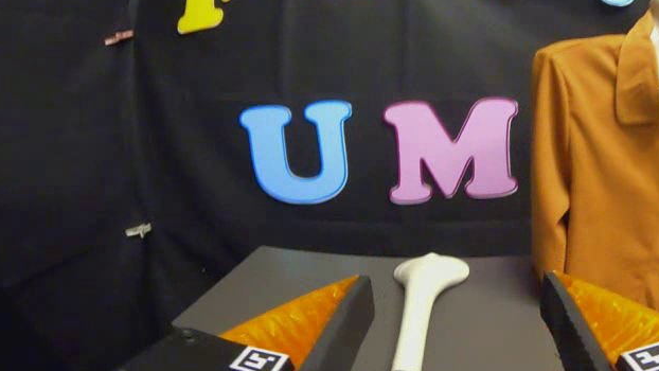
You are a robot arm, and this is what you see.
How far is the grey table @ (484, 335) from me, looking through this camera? 387 millimetres or so.
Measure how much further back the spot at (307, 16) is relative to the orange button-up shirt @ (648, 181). The spot at (307, 16) is farther by 545 millimetres.
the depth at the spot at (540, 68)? 341 millimetres from the camera.
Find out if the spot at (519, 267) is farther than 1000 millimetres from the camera no
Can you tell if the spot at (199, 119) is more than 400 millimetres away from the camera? yes
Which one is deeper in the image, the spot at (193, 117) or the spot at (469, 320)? The spot at (193, 117), by depth.
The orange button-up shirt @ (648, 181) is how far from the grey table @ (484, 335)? roughly 321 millimetres
